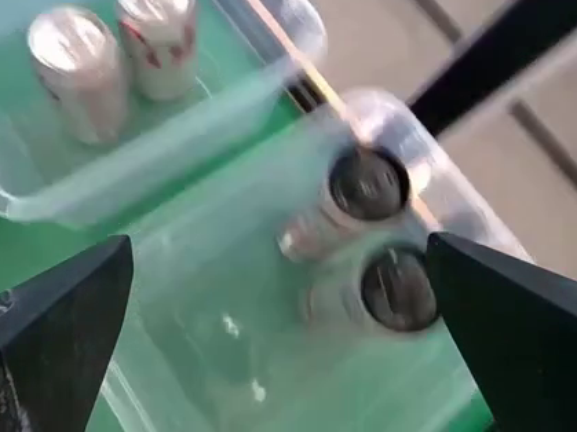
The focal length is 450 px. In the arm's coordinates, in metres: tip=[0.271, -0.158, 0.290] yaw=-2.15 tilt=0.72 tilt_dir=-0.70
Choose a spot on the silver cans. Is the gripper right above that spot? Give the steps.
Silver cans: at (366, 187)
Spot straight below the gripper: (223, 322)
Offset right in the image ≈ 0.079 m
Offset up in the image ≈ 0.074 m
Image right, in the arm's axes = (cos(yaw), sin(yaw)) = (cos(-2.15), sin(-2.15)) = (-0.547, -0.837)
Image up, in the arm's axes = (-sin(yaw), cos(yaw)) = (0.837, -0.547)
Move = offset right × image right + offset up × image up = 0.079 × (-0.547, -0.837) + 0.074 × (0.837, -0.547) = (0.019, -0.107) m
Target = tip + move = (0.271, -0.158) + (0.019, -0.107) = (0.290, -0.265) m
Length of the move = √(0.019² + (-0.107)²) = 0.109 m
Lined up (within 0.02 m)? 0.109 ≥ 0.02, so no
